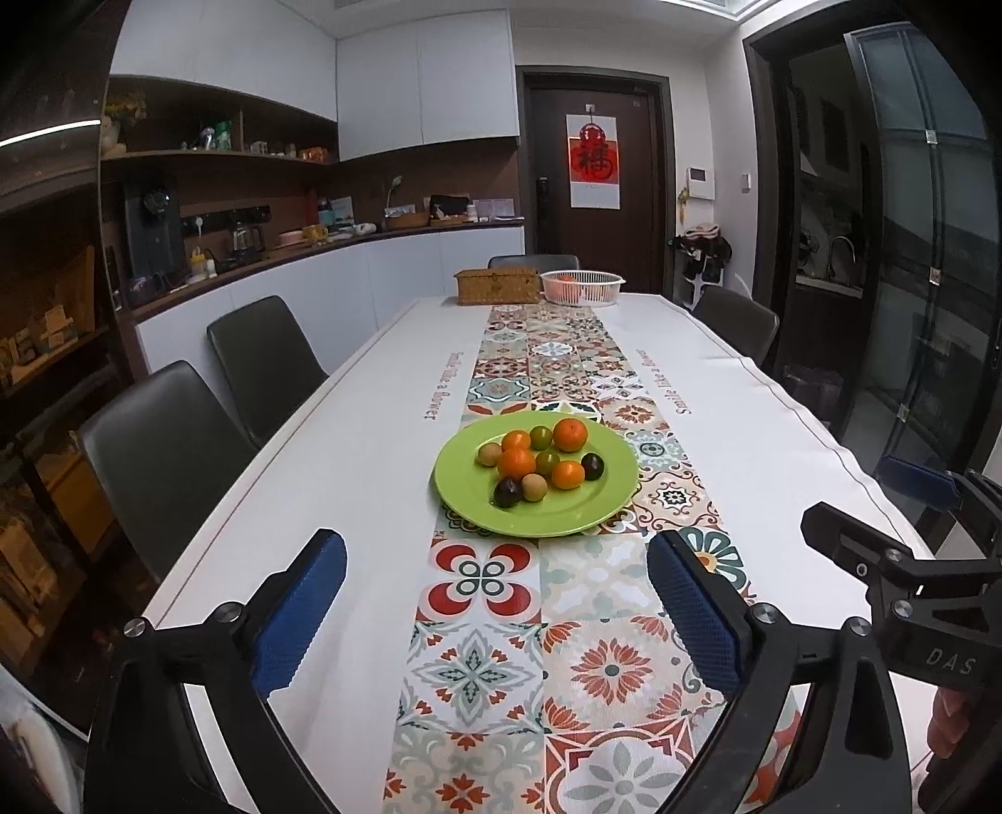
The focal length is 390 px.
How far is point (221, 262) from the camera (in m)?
1.21
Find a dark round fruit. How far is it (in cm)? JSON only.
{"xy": [593, 464], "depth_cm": 40.1}
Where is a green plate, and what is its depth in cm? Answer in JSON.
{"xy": [464, 484], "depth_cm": 40.0}
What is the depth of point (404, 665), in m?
0.24
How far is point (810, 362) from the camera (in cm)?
175.9
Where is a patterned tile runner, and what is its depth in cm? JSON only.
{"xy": [555, 690], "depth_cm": 21.6}
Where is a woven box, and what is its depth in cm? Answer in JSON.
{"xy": [481, 287], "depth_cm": 112.7}
